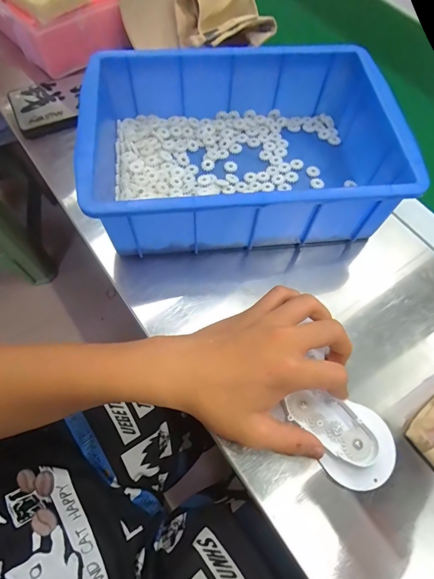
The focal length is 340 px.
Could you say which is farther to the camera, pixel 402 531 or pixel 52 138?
pixel 52 138

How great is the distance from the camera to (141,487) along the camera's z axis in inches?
15.35

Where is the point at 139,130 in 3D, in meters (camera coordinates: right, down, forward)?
(-0.089, -0.182, 0.391)

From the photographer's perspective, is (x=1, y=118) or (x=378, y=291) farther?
(x=1, y=118)

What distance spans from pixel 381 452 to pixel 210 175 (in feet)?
1.03

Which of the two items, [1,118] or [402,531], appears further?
[1,118]

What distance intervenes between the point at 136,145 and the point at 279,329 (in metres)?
0.27

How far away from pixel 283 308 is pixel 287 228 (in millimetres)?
89

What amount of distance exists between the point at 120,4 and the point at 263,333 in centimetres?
46.3

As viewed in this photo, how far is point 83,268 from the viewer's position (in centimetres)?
113.2

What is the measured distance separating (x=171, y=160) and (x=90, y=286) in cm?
84.4

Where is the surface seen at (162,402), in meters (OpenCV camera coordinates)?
(-0.041, 0.083, 0.252)

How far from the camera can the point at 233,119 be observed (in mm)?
417

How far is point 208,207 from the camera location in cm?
27.6

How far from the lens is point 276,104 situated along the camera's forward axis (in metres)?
0.41

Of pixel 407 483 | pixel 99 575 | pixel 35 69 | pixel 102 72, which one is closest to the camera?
pixel 99 575

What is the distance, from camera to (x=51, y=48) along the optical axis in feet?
1.40

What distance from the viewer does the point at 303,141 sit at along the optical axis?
415mm

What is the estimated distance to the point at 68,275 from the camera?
1154mm

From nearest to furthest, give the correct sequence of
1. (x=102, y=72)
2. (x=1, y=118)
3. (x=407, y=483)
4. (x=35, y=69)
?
(x=102, y=72) < (x=407, y=483) < (x=35, y=69) < (x=1, y=118)

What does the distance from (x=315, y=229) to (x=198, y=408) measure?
20.2 centimetres

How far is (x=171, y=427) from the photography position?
415 millimetres

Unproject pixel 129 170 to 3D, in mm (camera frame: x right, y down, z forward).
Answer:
(-95, -128, 368)
